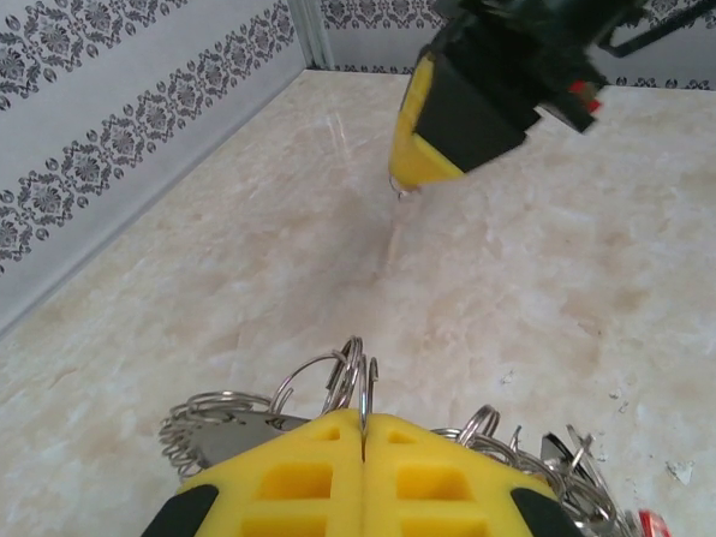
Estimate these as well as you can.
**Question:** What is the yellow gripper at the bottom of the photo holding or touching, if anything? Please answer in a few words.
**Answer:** Thin metal rings

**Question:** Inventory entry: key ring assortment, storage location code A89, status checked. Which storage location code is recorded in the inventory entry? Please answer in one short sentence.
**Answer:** The recorded storage location code is A89.

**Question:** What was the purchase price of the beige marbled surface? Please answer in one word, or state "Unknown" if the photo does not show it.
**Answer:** Unknown

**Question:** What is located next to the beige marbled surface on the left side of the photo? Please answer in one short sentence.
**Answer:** A pale wall with dark ornamental bands is next to the surface.

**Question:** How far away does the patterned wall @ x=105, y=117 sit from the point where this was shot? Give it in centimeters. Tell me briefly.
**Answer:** I'd say 57.8 centimetres.

